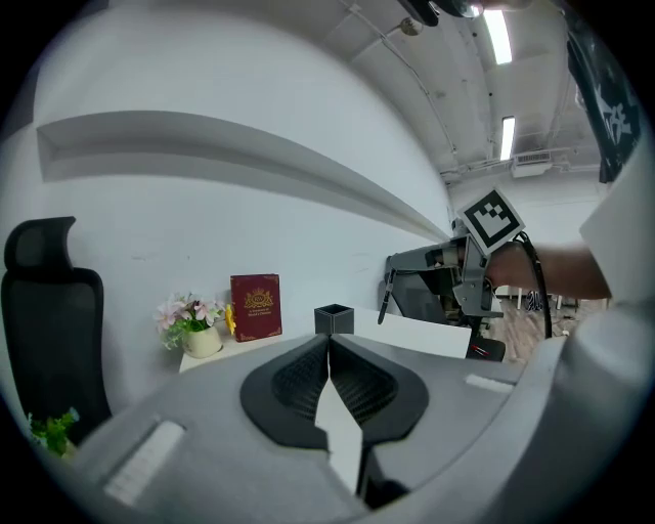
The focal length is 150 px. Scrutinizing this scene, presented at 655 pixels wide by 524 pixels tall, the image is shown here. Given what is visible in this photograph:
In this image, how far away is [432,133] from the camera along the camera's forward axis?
2.032 m

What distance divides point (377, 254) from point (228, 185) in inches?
39.53

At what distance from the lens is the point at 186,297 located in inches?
15.46

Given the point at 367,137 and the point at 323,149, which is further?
the point at 367,137

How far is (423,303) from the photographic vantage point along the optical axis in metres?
1.068

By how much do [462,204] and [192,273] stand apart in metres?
5.568

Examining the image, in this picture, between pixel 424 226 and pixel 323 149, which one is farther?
pixel 424 226

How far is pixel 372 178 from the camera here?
0.833 m

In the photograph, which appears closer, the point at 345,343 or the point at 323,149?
the point at 345,343

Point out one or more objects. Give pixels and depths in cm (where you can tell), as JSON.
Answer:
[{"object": "small open box", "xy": [333, 319], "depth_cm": 39.3}, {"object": "pen", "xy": [385, 301]}]

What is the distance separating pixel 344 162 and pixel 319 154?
15.3 centimetres

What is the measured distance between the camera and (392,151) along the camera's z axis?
111.0cm

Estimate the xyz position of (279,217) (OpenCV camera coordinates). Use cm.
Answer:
(-20.7, -18.5, 63.0)

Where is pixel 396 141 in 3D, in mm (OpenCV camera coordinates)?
(673, -1178, 1229)

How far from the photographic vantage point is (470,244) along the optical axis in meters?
0.149

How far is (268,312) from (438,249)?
1.679 ft

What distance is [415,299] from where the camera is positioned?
3.463 feet

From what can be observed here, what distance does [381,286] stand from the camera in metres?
1.156
